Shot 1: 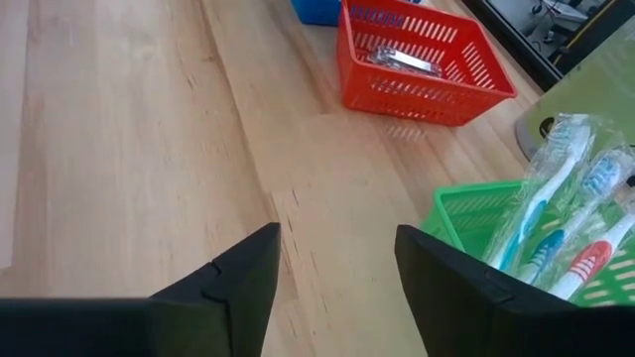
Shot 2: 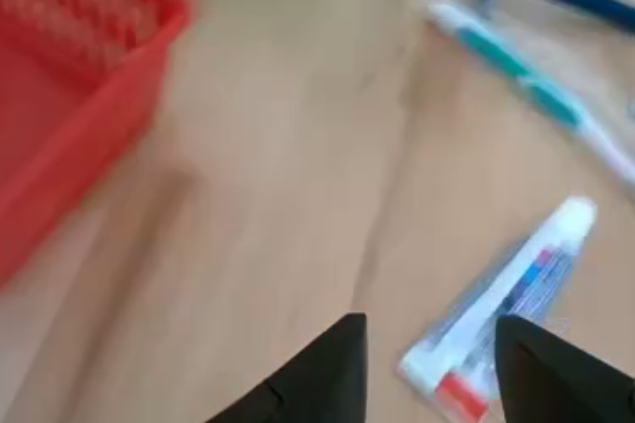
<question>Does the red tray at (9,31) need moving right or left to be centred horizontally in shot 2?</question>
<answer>right</answer>
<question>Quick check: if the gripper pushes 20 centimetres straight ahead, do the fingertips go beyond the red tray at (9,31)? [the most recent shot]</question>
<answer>yes</answer>
